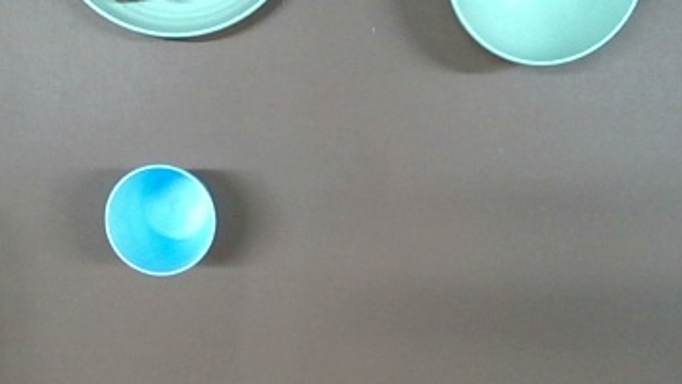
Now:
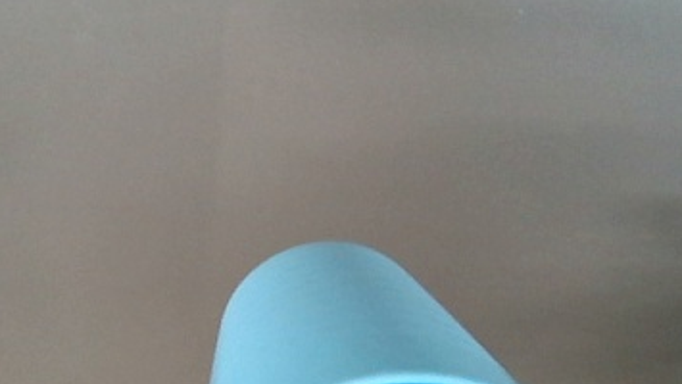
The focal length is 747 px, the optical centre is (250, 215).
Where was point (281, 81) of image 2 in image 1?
[296, 219]
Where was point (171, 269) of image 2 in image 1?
out of view
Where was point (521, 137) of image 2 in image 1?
[516, 260]
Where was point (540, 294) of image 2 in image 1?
out of view
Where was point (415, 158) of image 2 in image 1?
[421, 282]
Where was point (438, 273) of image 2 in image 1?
out of view
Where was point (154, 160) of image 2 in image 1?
[189, 291]
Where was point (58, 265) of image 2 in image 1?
out of view
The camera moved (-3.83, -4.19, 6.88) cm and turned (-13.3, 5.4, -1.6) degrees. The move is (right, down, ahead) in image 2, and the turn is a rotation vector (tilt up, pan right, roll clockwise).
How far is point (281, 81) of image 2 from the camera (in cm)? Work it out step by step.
In image 1: (296, 219)
Lens distortion: small
With the camera's turn undone = (296, 219) rotated by (13.3, -5.4, 1.6) degrees = (228, 43)
Shift in x = 228 − 281 = -53 px
Pixels from centre = 228 − 250 = -22 px
Depth = (focal length × move right − pixels from centre × move ahead) / shift = (747 × (-3.83) − (-22) × 6.88) / (-53) = (-2861.01 − (-151.36)) / (-53) = -2709.65 / (-53) = 51.1 cm
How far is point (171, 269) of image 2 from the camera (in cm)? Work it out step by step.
In image 1: out of view, so can't triangulate
Depth ≈ 55.7 cm
